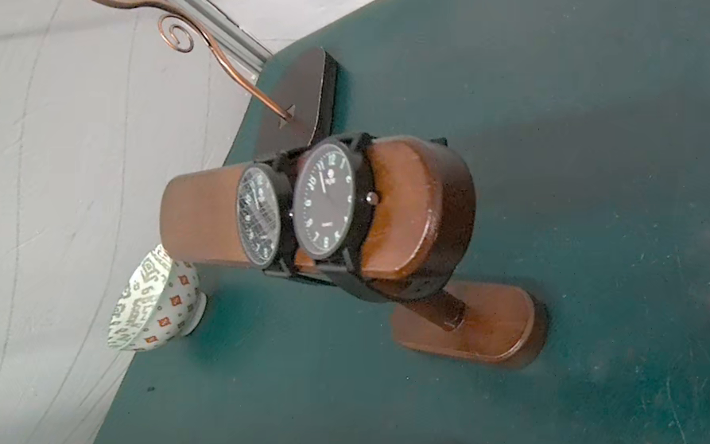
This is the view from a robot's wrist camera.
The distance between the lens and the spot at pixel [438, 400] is 0.340 m.
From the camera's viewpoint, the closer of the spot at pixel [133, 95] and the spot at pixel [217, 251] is the spot at pixel [217, 251].
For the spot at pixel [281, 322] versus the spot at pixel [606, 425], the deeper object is the spot at pixel [281, 322].
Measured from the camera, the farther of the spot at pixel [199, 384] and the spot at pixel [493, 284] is the spot at pixel [199, 384].
